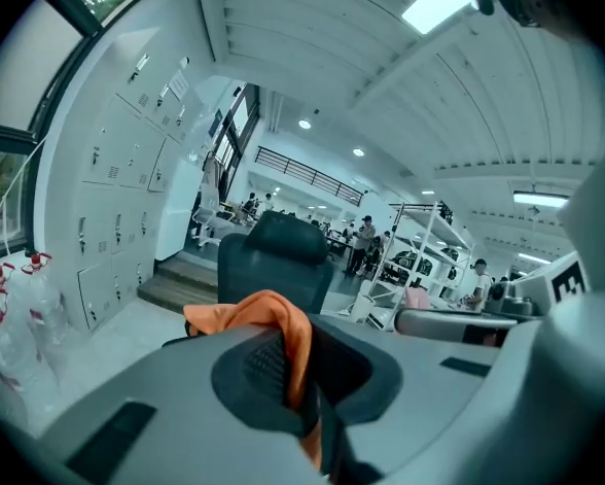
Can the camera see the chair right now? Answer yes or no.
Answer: yes
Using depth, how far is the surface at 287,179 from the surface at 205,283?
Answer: 372 centimeters
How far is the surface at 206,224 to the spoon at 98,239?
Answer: I don't see any spoon in this image.
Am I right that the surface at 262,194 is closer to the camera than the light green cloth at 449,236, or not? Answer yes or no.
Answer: I can't find the light green cloth in this picture.
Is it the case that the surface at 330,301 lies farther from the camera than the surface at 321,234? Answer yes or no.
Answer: yes
